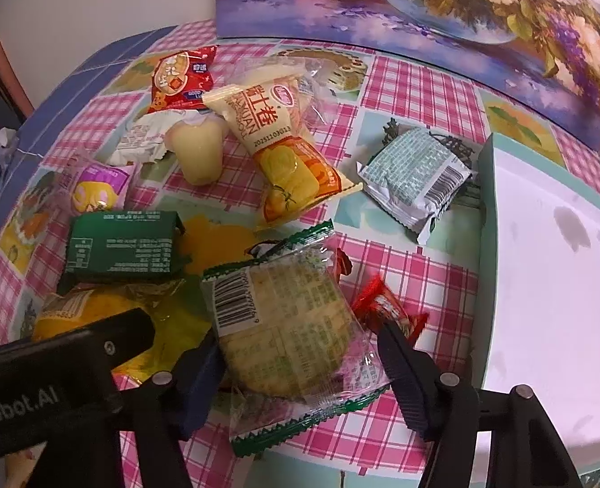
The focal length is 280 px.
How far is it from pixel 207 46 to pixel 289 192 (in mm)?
333

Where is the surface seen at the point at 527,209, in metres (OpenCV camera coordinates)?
(0.180, -0.029, 0.162)

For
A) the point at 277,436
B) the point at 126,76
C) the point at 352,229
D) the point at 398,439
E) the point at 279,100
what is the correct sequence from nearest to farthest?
the point at 277,436 < the point at 398,439 < the point at 279,100 < the point at 352,229 < the point at 126,76

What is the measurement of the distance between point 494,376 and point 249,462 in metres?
0.144

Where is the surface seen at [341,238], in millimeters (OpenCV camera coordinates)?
(24, -3, 162)

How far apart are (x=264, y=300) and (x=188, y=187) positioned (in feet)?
0.416

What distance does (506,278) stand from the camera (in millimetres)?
140

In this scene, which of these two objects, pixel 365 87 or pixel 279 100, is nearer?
pixel 279 100

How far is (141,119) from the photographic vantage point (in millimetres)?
203

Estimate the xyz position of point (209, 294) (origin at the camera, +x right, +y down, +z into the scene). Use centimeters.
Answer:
(-3.6, 2.0, 10.4)

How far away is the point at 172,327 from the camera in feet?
0.464

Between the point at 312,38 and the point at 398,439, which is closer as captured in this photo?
the point at 398,439

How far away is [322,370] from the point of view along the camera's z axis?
0.087 m

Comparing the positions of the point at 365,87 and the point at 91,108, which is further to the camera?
the point at 91,108

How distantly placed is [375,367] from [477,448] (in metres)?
0.103

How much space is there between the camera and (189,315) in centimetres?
14.4

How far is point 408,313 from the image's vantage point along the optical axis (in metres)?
0.139

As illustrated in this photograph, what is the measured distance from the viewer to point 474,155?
0.621 ft

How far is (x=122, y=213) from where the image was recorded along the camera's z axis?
0.458 feet

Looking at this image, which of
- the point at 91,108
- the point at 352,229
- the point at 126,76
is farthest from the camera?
the point at 126,76

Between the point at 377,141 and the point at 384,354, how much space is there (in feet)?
0.528

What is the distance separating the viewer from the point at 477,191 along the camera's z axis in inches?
6.87

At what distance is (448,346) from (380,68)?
0.276 meters
